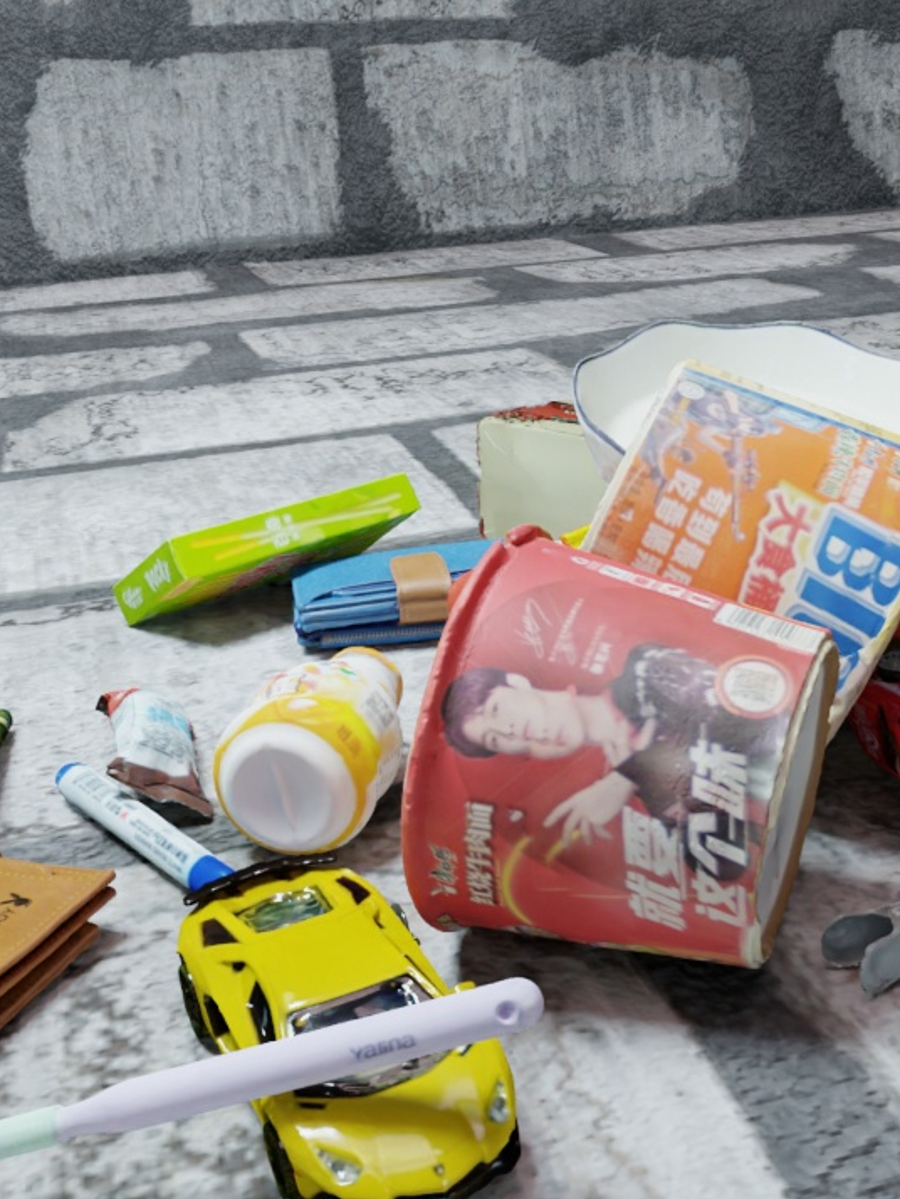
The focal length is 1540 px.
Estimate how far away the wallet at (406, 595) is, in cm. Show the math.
Edge pixels: (292, 584), (479, 563)
Real size ≈ 10.0 cm
Size in the image = sqrt((479 - 292)^2 + (584 - 563)^2) = 188 px
Distance from the camera = focal length * real size / size in the image = 1540 * 10.0 / 188 = 81.9 cm
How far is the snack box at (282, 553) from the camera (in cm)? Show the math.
Edge pixels: (114, 595), (417, 497)
Real size ≈ 17.7 cm
Size in the image = sqrt((417 - 114)^2 + (595 - 497)^2) = 318 px
Distance from the camera = focal length * real size / size in the image = 1540 * 17.7 / 318 = 85.7 cm
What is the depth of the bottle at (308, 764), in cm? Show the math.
Edge pixels: (308, 661), (308, 854)
Real size ≈ 7.6 cm
Size in the image = 854 - 661 = 193 px
Distance from the camera = focal length * real size / size in the image = 1540 * 7.6 / 193 = 60.6 cm
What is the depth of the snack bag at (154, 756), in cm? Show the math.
Edge pixels: (138, 688), (172, 822)
Real size ≈ 5.8 cm
Size in the image = sqrt((172 - 138)^2 + (822 - 688)^2) = 138 px
Distance from the camera = focal length * real size / size in the image = 1540 * 5.8 / 138 = 64.7 cm
